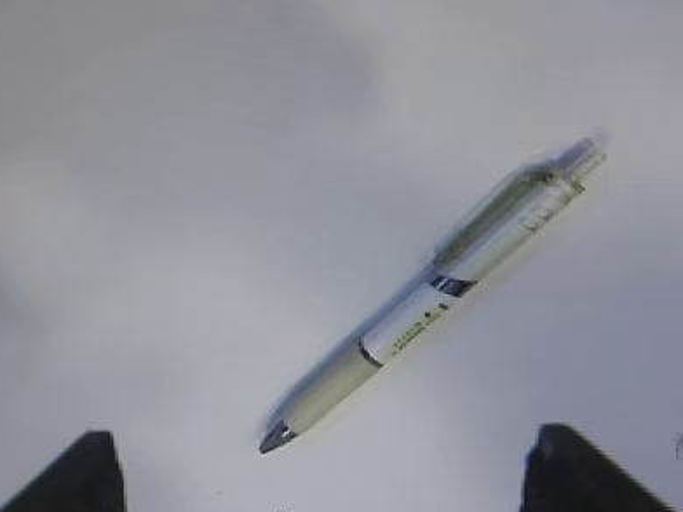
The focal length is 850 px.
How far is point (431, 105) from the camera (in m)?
0.26
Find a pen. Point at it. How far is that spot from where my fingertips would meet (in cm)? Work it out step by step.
Where the fingertips would meet: pixel (317, 452), depth ≈ 12.1 cm
Pen: pixel (434, 293), depth ≈ 26.6 cm
Forward = object depth - fingertip depth = 26.6 - 12.1 = 14.5 cm
Right of the fingertips ≈ 3.5 cm
Down from the fingertips ≈ -1.9 cm
Distance = √(forward² + right² + down²) = √(14.5² + 3.5² + (-1.9)²) = 15.0 cm
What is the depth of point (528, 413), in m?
0.28
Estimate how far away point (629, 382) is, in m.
0.28
